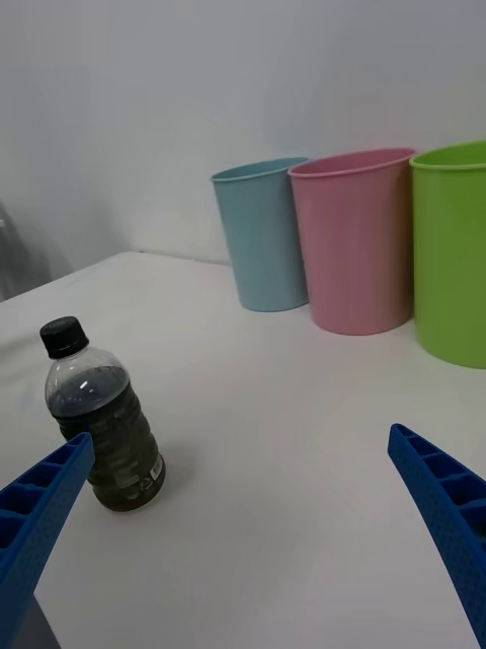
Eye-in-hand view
- How wide is the bottle at (x=101, y=418) where the fingers would close on it?
- ~65mm
- what depth is the bottle at (x=101, y=418) at
- ~315mm
